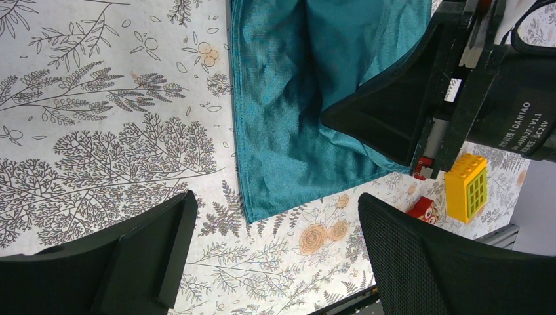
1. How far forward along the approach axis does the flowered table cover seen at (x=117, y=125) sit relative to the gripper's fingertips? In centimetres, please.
Still 6.0 cm.
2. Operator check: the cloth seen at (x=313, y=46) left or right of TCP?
Right, that's it.
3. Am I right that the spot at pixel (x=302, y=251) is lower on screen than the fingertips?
Yes.
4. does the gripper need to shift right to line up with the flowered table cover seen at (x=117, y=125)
No
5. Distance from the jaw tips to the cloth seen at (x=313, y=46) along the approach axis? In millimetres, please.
Around 147 mm forward.
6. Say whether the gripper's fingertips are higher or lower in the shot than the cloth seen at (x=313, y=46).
In the shot, the gripper's fingertips appear lower than the cloth seen at (x=313, y=46).
